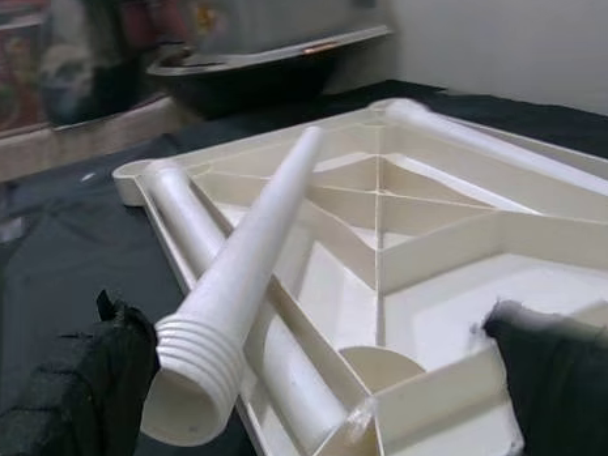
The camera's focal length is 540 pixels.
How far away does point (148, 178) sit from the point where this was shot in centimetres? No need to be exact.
53 cm.

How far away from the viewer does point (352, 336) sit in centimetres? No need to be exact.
30 cm.

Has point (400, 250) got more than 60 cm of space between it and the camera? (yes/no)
No.

